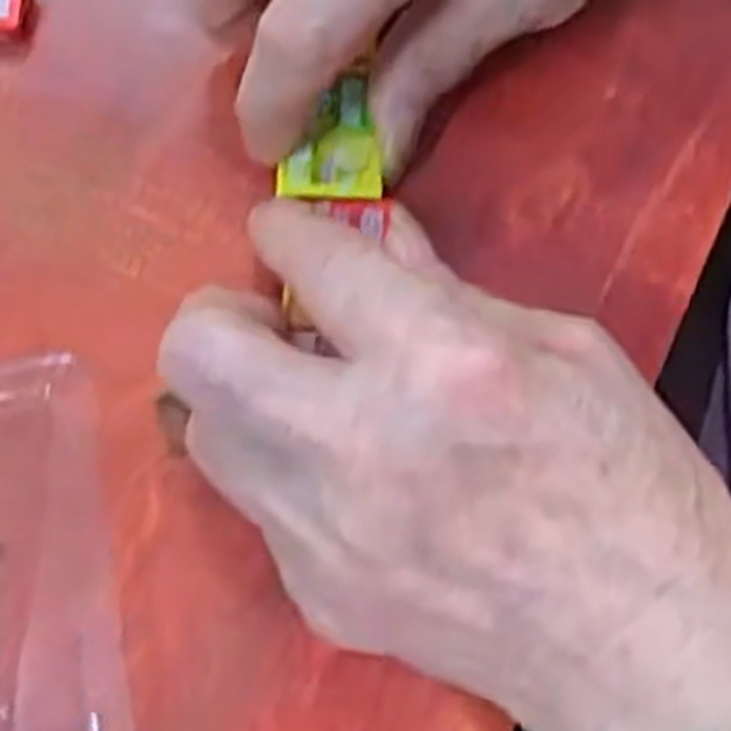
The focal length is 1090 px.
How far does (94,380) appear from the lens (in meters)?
0.253

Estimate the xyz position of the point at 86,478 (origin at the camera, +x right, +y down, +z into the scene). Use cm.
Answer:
(-6.5, 2.6, 24.8)

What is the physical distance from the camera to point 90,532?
24.5cm

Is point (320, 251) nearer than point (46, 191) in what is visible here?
Yes

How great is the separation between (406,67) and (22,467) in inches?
5.07

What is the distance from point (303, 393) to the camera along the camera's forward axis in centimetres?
21.0

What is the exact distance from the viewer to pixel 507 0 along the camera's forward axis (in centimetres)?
24.8

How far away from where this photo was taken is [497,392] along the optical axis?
20.1 cm

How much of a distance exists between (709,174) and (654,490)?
4.12 inches

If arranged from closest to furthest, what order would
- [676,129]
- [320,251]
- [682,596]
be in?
[682,596], [320,251], [676,129]

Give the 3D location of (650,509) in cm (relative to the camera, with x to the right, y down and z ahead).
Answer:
(5.3, 2.7, 20.7)

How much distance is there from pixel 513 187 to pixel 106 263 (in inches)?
4.04

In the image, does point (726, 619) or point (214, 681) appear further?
point (214, 681)

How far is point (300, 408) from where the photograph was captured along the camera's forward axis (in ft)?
0.682

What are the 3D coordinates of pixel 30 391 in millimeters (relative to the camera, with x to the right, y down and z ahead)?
(-79, 6, 251)

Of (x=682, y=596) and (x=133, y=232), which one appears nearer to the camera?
(x=682, y=596)

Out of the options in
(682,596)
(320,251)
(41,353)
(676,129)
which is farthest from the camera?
(676,129)

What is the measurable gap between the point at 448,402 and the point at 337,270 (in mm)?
39

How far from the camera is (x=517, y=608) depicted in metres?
0.211

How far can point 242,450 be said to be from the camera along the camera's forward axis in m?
0.218

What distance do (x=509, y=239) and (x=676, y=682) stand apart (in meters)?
0.117

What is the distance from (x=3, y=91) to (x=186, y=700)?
157 millimetres

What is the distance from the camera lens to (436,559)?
20.9cm
